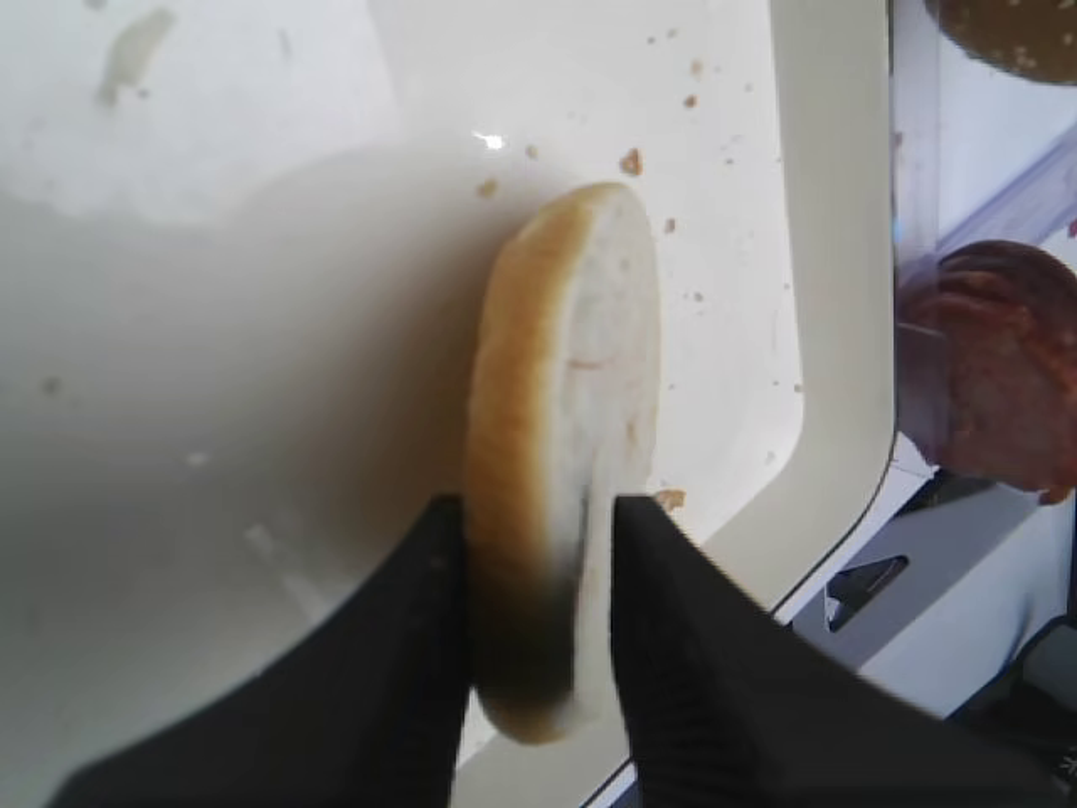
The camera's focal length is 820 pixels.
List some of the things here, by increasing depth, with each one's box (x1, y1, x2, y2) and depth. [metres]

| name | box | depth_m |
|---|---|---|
| white tray | [0, 0, 894, 808] | 0.129 |
| red meat slice | [899, 242, 1077, 502] | 0.217 |

